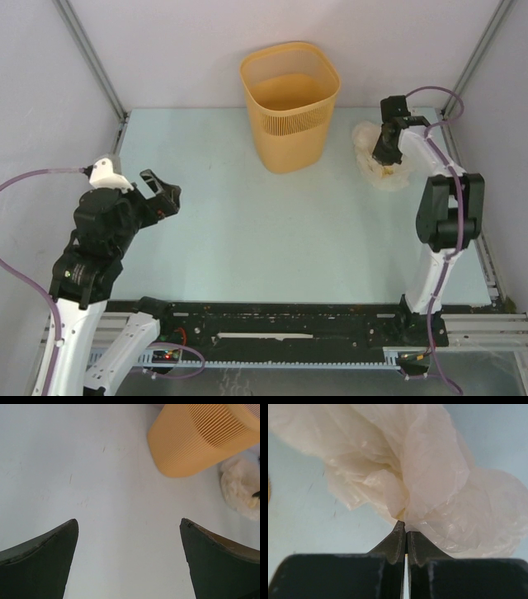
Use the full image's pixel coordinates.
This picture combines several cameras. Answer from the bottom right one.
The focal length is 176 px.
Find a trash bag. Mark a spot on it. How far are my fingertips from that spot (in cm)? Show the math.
Where the fingertips would meet: at (406, 521), depth ≈ 14.9 cm
Trash bag: at (426, 472), depth ≈ 16.7 cm
Ahead = object depth - fingertip depth = 16.7 - 14.9 = 1.8 cm
Right of the fingertips ≈ 1.8 cm
Down from the fingertips ≈ -4.4 cm
Total distance = √(ahead² + right² + down²) = √(1.8² + 1.8² + (-4.4)²) = 5.1 cm
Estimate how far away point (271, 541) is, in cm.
27.0
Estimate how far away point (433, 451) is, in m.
0.17
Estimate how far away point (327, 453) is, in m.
0.22
